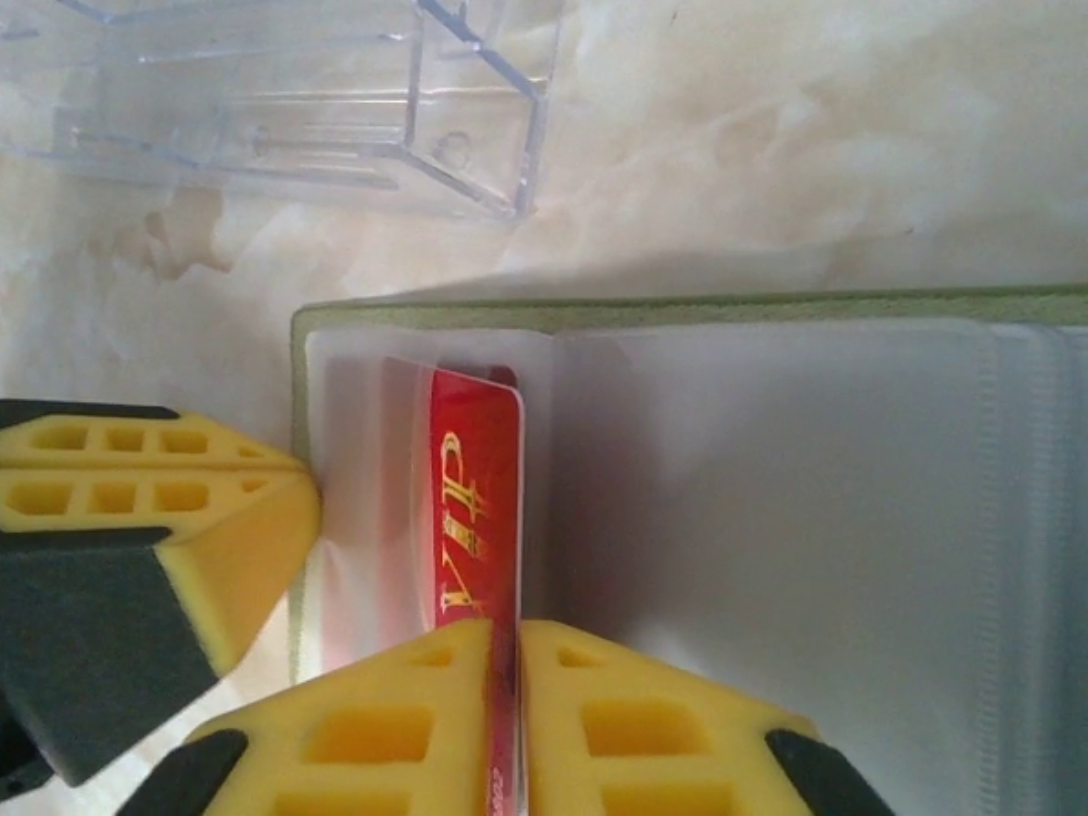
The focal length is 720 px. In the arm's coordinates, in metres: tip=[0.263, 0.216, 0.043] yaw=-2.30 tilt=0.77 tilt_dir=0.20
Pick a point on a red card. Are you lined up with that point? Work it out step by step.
Red card: pixel (476, 489)
Spot straight below the gripper: (627, 594)
Gap right in the image ~ -0.009 m
Gap up in the image ~ 0.020 m
Image right, in the arm's axes = (cos(yaw), sin(yaw)) = (cos(-2.30), sin(-2.30)) = (-0.666, -0.746)
Image up, in the arm's axes = (-sin(yaw), cos(yaw)) = (0.746, -0.666)
Move = gap right * image right + gap up * image up = -0.009 * (-0.666, -0.746) + 0.020 * (0.746, -0.666) = (0.021, -0.007) m
Target = tip + move = (0.263, 0.216) + (0.021, -0.007) = (0.284, 0.209) m
Distance to move = sqrt(0.021**2 + (-0.007)**2) = 0.022 m
Lined up (within 0.02 m)? 0.022 >= 0.02, so no
